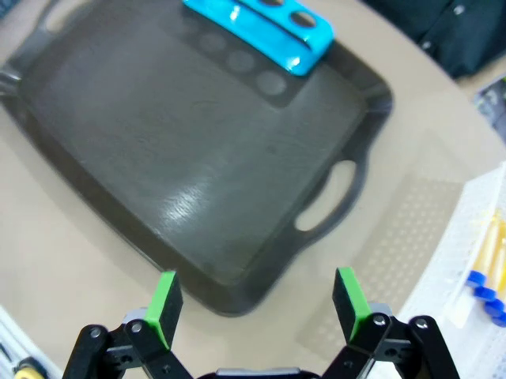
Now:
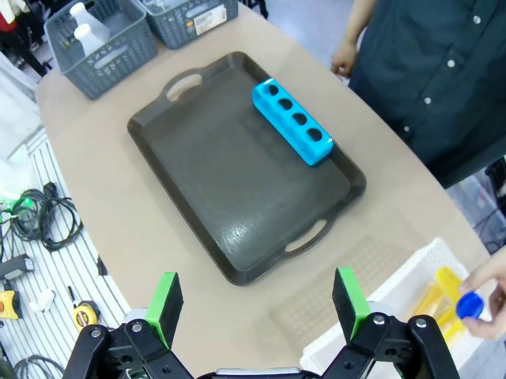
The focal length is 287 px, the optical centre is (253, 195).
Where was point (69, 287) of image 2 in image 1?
[0, 344]
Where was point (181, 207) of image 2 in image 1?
[89, 198]
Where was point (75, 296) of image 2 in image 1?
[10, 355]
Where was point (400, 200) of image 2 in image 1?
[431, 115]
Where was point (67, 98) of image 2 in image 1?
out of view
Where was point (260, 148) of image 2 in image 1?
[208, 62]
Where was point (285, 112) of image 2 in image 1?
out of view
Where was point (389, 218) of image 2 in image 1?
[426, 143]
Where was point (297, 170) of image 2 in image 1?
[280, 87]
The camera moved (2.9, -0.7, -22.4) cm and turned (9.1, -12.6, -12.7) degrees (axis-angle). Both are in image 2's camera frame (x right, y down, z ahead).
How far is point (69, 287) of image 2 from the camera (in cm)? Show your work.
Same point in image 1: (0, 344)
Lens distortion: too large to triangulate
Depth by eye ≈ 59.0 cm
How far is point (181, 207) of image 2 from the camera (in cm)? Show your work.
Same point in image 1: (89, 198)
Lens distortion: too large to triangulate
Depth by eye ≈ 46.8 cm
